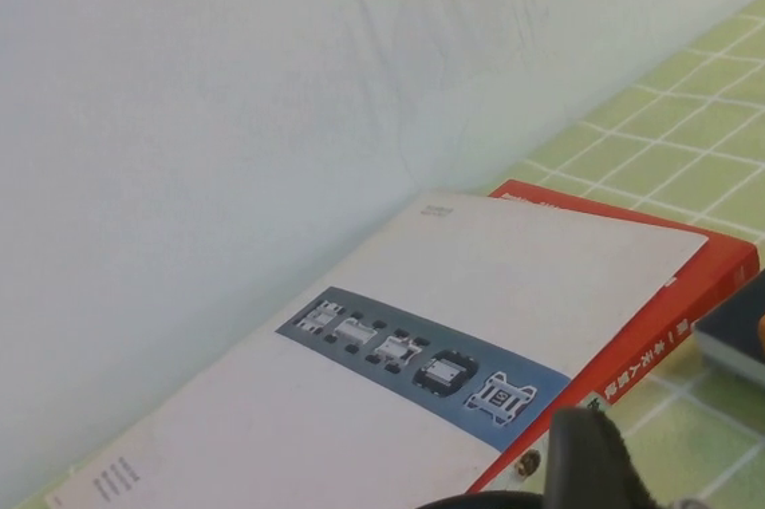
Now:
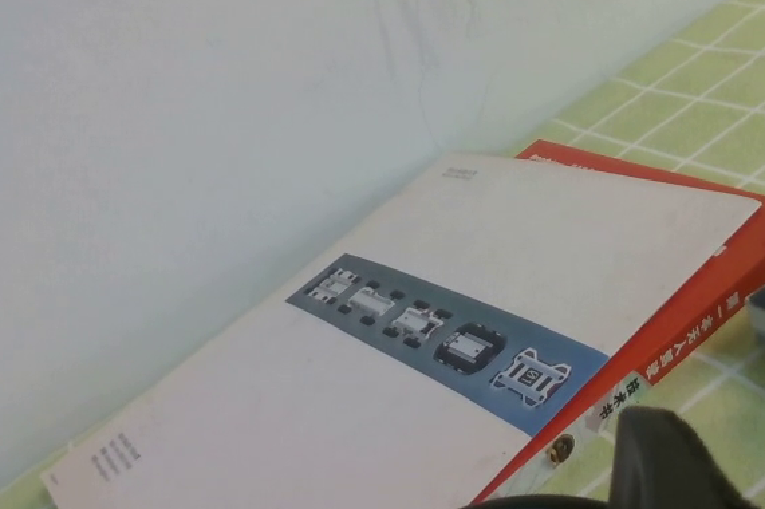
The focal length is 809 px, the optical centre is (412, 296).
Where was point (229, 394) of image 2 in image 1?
[223, 419]
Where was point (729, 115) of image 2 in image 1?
[684, 157]
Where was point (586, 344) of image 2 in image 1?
[550, 368]
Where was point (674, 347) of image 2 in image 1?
[630, 369]
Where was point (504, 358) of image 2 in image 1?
[476, 381]
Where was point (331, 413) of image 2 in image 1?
[318, 434]
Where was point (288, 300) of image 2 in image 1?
[278, 331]
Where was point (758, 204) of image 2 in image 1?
[705, 238]
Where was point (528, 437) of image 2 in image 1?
[498, 452]
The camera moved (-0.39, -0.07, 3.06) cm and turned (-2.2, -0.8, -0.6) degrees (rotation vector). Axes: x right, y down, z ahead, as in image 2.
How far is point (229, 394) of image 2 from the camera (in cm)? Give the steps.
In image 1: (223, 419)
Lens distortion: small
Without the rotation = (223, 419) rotated by (2.2, 0.8, 0.6) degrees = (235, 385)
Shift in y = 385 − 394 = -9 px, too small to triangulate
Depth ≈ 39.2 cm
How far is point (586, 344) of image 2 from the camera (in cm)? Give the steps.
In image 1: (550, 368)
Lens distortion: small
Without the rotation = (550, 368) rotated by (2.2, 0.8, 0.6) degrees = (561, 338)
Shift in x = 561 − 586 = -25 px
Pixels from centre = 561 − 412 = 149 px
Depth = (focal length × move right − pixels from centre × move ahead) / shift = (809 × (-0.39) − 149 × 3.06) / (-25) = (-315.51 − 455.94) / (-25) = -771.45 / (-25) = 30.9 cm
